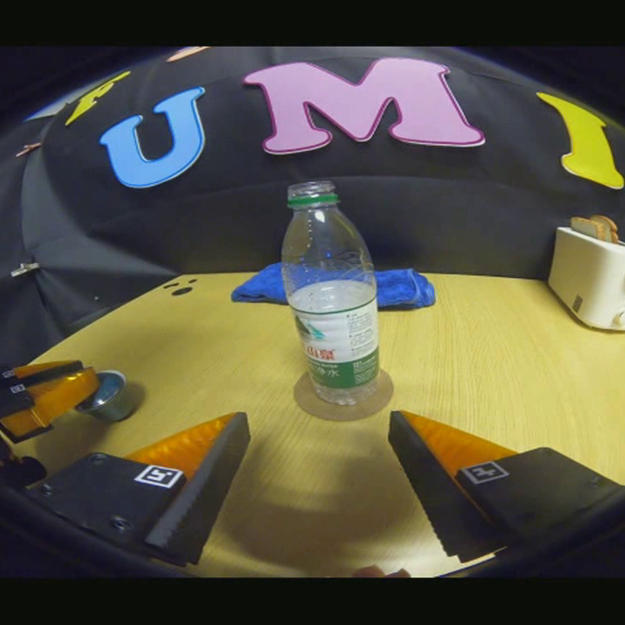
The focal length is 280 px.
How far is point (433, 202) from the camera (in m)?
0.422
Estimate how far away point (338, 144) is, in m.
0.383
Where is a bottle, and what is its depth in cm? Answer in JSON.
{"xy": [327, 270], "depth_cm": 16.7}
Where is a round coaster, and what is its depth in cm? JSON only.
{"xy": [316, 406], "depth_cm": 23.9}
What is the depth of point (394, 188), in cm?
42.2
